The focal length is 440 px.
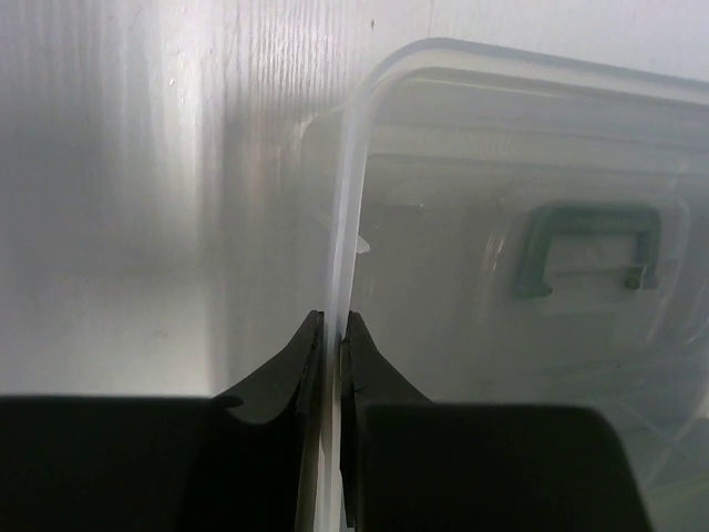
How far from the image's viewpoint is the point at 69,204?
6.92 inches

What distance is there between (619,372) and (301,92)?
32.4 centimetres

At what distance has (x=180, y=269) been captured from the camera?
200 millimetres

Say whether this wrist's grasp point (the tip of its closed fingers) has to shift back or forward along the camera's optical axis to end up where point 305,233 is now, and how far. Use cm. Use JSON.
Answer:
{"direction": "forward", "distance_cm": 6.6}

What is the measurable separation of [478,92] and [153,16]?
153 mm

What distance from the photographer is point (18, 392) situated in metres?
0.192

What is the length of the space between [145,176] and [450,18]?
0.159m

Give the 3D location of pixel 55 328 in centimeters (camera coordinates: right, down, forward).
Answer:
(-13.2, 2.5, 18.9)

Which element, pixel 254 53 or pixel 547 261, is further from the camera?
pixel 547 261

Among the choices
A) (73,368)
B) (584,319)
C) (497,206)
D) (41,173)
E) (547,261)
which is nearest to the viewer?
(41,173)

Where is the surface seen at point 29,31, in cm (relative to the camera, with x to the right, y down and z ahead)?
(-11.7, -8.7, 15.5)

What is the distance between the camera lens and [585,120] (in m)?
0.253

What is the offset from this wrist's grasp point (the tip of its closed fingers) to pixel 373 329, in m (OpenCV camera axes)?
(0.017, 0.015, 0.094)

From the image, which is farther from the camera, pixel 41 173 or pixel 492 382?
pixel 492 382

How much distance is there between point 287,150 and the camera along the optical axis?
0.199 m

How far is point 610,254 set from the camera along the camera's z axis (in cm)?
30.1

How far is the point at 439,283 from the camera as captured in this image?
0.832ft

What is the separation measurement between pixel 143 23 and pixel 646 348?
398mm

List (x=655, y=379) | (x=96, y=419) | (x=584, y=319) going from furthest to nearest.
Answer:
1. (x=655, y=379)
2. (x=584, y=319)
3. (x=96, y=419)

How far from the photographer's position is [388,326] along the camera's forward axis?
0.812 feet

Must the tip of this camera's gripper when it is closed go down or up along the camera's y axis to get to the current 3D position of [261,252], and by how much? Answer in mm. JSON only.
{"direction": "up", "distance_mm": 26}

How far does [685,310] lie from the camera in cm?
35.1

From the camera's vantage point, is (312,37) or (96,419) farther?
(312,37)

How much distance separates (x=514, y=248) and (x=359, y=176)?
120 millimetres

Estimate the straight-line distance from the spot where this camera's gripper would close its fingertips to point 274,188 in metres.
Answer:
0.083

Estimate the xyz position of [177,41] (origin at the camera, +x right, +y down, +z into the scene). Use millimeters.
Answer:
(-70, -92, 171)

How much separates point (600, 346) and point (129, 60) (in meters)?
0.349
